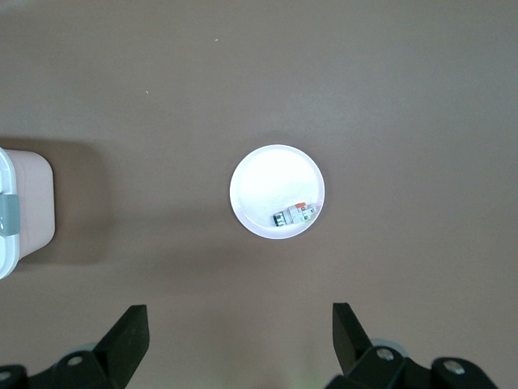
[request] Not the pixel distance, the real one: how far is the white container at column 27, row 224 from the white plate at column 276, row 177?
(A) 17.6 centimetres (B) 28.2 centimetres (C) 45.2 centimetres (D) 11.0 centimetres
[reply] C
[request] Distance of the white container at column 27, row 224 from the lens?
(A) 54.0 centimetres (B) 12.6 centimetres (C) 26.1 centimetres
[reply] A
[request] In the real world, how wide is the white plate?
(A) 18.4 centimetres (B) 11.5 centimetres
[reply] A
